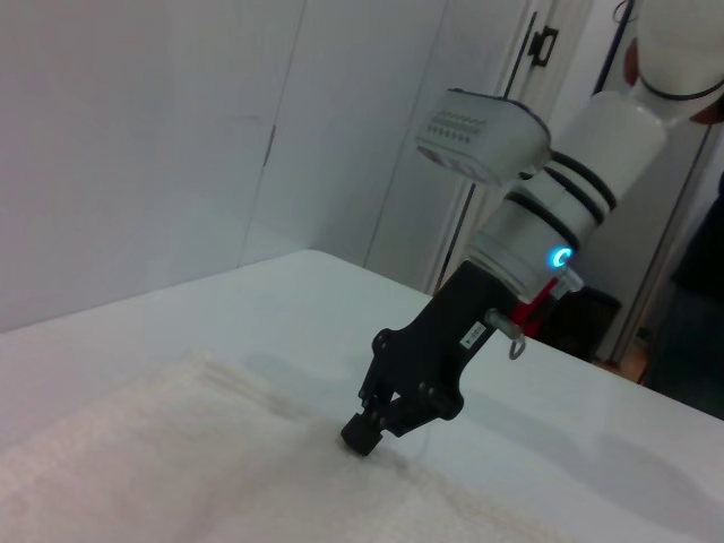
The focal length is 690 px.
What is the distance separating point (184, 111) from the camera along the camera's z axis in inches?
21.81

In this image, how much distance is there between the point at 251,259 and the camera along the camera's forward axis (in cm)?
75.3

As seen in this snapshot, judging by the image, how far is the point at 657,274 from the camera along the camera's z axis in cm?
276.0

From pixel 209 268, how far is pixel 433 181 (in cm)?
60.7

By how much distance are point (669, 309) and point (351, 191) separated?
2.048 feet

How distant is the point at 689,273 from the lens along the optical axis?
3.764 ft

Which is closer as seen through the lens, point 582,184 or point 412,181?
point 582,184

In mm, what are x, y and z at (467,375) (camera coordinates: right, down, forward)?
(106, 94, 646)

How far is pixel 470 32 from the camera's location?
41.60 inches

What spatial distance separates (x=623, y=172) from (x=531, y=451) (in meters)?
0.24

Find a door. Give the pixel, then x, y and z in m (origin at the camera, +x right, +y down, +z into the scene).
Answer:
[543,67], at (0.574, -0.630, 2.106)

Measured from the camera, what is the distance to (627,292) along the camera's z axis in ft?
9.37

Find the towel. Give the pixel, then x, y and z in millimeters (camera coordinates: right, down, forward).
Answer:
(171, 454), at (-106, 104, 400)

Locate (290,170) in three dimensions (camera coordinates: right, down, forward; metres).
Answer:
(-0.069, -0.113, 0.742)

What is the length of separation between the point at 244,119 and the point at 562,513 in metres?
0.42

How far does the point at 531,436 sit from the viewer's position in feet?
1.84

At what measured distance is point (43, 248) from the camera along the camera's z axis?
482 mm

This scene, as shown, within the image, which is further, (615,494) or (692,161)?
(692,161)

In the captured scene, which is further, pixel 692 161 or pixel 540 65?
pixel 692 161
